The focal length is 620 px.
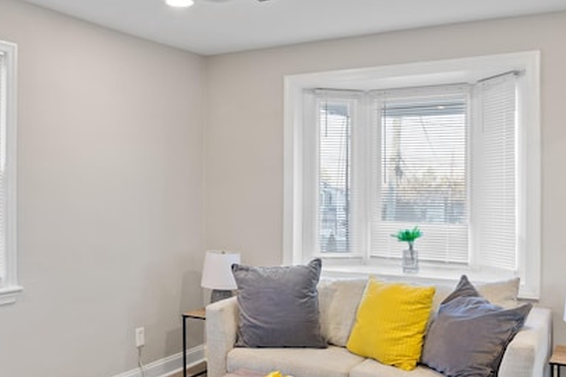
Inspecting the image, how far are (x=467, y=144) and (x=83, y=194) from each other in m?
2.75

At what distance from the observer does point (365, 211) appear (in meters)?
4.94

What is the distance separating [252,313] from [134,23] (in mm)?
2085

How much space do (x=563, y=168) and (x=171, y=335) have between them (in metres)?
3.07

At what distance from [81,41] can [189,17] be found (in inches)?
28.3

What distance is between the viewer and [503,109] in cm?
433

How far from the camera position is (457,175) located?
4.63m

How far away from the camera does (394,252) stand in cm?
482

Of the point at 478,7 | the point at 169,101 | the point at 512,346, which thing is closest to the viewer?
the point at 512,346

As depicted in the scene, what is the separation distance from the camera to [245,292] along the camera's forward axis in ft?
13.1

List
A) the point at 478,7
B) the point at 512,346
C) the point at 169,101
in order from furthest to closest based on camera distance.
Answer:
the point at 169,101 → the point at 478,7 → the point at 512,346

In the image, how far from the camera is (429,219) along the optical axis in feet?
15.5

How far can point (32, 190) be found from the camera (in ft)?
12.2

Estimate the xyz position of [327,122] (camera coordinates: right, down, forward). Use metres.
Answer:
(0.35, -0.52, 4.97)

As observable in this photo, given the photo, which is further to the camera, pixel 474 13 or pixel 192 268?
pixel 192 268

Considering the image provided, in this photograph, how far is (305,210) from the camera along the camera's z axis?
4.93 meters

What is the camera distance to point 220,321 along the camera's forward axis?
3908 mm

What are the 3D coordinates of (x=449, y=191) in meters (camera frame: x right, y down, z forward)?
(1.25, 0.03, 4.66)

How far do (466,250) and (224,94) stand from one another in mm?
2291

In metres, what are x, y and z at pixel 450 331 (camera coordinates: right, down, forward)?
(0.92, 0.79, 3.37)

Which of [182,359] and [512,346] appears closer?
[512,346]

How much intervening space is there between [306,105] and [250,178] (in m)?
0.73

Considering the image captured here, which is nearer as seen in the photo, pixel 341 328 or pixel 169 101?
pixel 341 328
